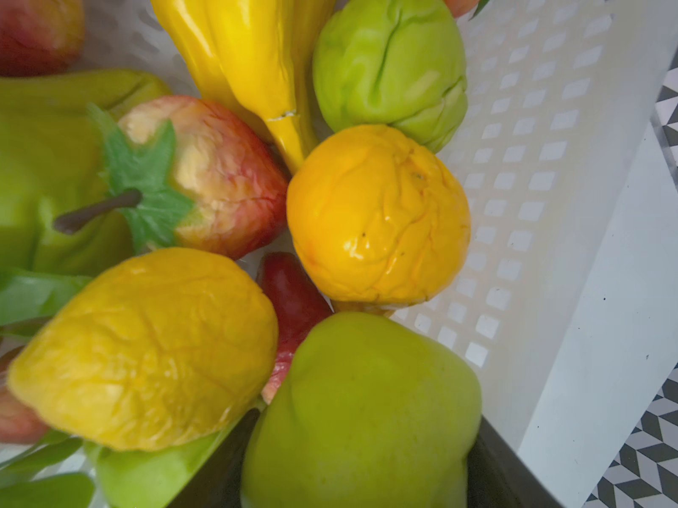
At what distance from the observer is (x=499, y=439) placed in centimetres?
7.1

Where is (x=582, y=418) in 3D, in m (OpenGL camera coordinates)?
(0.245, -0.155, -0.276)

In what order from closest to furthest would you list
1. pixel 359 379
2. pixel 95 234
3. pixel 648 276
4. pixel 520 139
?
pixel 359 379 < pixel 95 234 < pixel 520 139 < pixel 648 276

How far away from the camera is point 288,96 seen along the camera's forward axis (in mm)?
105

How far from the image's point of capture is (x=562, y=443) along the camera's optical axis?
10.70 inches

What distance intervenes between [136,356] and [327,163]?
71 mm

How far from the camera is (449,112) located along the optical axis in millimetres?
113

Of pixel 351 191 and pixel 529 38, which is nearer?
pixel 351 191

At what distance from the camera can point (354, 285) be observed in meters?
0.089

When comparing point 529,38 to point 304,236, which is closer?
point 304,236

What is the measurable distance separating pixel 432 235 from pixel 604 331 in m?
0.299

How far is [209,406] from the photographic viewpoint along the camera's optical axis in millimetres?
80

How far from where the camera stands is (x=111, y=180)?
3.67 inches

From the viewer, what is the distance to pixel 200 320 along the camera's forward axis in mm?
79

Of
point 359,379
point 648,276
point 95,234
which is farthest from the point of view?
point 648,276

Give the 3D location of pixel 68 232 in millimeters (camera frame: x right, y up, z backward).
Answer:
(-76, 5, -81)

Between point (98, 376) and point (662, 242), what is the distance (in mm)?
439

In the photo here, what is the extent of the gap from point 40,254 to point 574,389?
385 mm

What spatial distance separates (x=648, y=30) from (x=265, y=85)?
0.130 m

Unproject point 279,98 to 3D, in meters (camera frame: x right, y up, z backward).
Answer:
(-0.021, 0.052, -0.103)

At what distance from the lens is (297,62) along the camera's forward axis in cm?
10.6
